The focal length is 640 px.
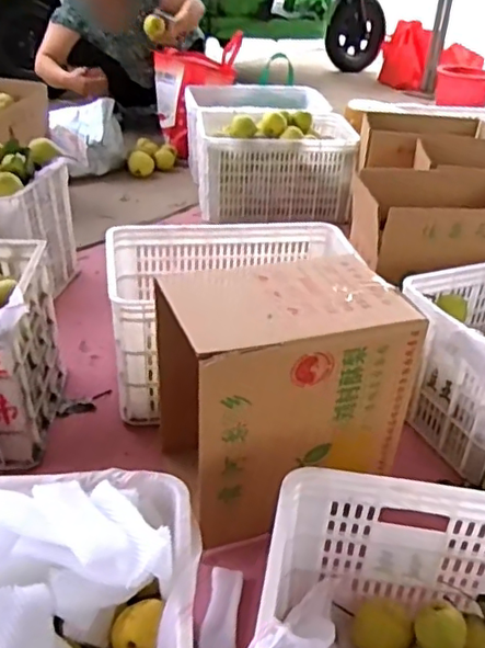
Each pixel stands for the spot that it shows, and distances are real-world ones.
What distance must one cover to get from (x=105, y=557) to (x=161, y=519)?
0.14 metres

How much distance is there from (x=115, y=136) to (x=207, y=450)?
1.79 m

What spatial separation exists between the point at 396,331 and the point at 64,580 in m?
0.55

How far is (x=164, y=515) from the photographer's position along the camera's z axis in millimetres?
784

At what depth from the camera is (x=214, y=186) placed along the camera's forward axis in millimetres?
2095

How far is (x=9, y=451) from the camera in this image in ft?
3.80

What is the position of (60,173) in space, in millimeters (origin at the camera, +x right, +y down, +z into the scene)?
(-449, -366, 1651)

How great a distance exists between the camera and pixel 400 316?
927 millimetres

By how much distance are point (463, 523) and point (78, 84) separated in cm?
220.6

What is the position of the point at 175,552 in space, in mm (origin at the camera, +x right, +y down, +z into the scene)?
(-73, 252, 682)

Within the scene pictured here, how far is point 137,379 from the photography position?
1238 millimetres

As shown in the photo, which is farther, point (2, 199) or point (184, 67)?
point (184, 67)

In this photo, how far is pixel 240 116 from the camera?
206.9 centimetres

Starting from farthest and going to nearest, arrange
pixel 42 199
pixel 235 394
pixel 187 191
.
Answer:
pixel 187 191 → pixel 42 199 → pixel 235 394

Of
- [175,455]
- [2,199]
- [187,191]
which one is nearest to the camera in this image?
[175,455]

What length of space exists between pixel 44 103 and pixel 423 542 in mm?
1928

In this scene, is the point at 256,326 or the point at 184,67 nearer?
the point at 256,326

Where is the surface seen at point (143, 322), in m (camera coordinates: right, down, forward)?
(-0.177, 0.002, 1.167)

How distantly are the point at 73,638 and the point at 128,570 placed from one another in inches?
4.31

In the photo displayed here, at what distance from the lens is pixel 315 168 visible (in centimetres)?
211.0

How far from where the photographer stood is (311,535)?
2.772 ft

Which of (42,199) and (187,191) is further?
(187,191)

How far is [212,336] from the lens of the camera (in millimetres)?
849
